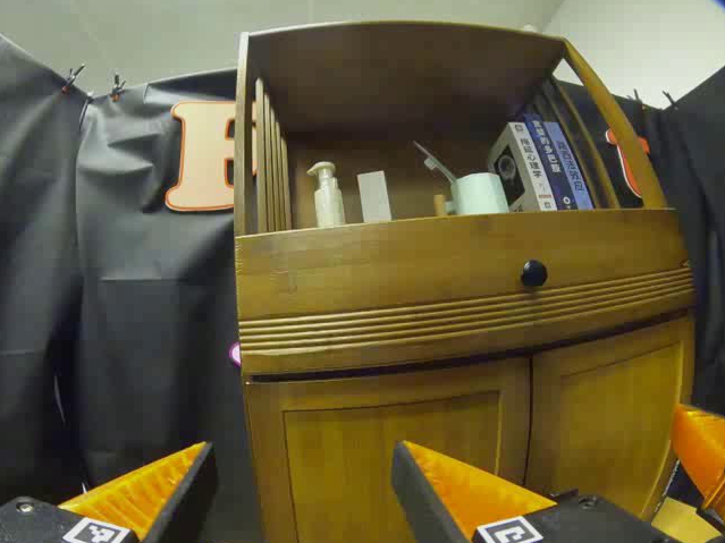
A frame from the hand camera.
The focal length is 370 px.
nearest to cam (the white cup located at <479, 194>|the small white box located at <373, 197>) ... The white cup
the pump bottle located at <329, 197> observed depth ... 583 mm
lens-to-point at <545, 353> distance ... 321 mm
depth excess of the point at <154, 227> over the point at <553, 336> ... 300 mm
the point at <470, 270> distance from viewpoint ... 327 mm
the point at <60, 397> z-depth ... 398 mm
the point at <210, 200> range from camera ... 686 mm
